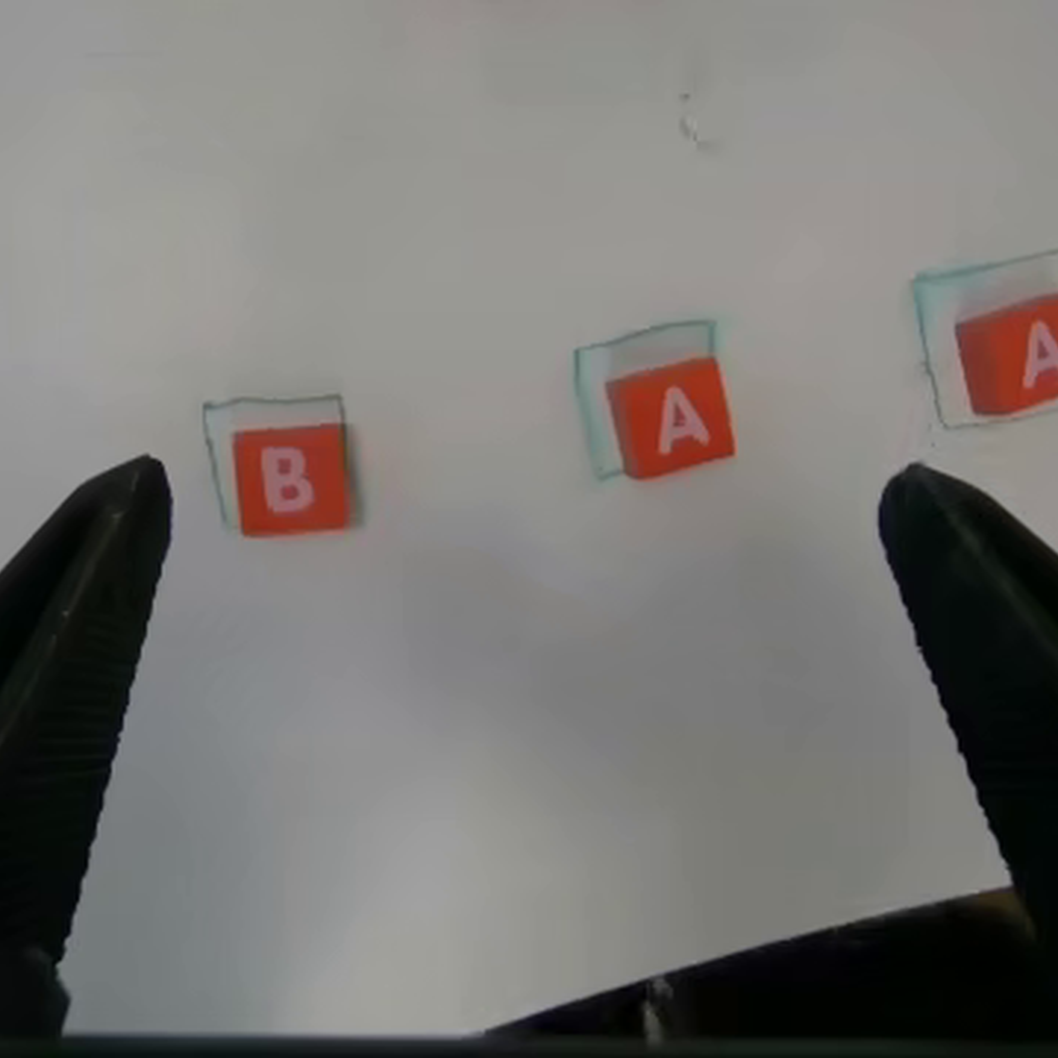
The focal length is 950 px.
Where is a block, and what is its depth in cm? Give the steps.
Pixel: (1021, 342)
Edge pixels: (1009, 306), (1039, 404)
Size in the image = sqrt((1039 - 1009)^2 + (404 - 306)^2) = 102 px
Actual size ≈ 3.1 cm
Distance = focal length * actual size / size in the image = 950 * 3.1 / 102 = 28.9 cm
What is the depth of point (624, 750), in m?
0.299
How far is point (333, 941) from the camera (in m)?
0.299
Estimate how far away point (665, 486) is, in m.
0.287
